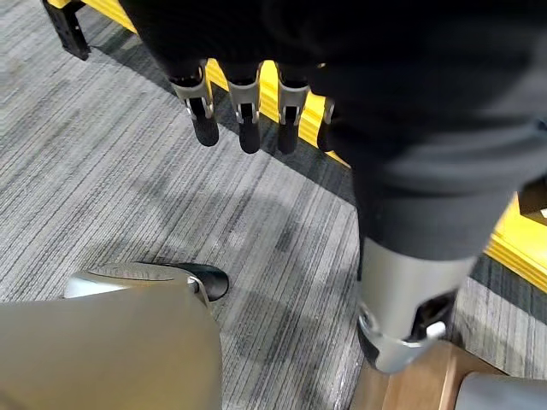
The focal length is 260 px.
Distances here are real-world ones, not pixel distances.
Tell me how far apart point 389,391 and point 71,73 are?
94.9 centimetres

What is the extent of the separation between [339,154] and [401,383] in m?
0.586

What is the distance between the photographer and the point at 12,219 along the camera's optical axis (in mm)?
484

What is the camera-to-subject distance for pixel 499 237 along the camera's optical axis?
423 millimetres

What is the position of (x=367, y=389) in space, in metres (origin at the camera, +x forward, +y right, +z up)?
(0.507, 0.170, -0.349)

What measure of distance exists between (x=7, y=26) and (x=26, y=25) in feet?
0.125

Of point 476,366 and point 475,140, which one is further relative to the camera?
point 476,366

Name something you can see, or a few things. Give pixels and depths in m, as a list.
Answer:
- grey floor [214, 222]: 0.537 m

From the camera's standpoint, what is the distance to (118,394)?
0.351 ft

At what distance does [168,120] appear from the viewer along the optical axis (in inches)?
23.57

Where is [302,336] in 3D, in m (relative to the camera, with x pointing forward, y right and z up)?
(0.526, 0.046, -0.254)

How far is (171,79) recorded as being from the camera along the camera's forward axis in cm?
12.5

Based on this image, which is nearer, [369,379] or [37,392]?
[37,392]

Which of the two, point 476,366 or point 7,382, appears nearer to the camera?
point 7,382

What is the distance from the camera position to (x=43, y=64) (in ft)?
1.867

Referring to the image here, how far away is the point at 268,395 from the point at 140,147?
568 millimetres

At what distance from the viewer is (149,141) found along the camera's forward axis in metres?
0.575

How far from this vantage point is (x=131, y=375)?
0.387 ft
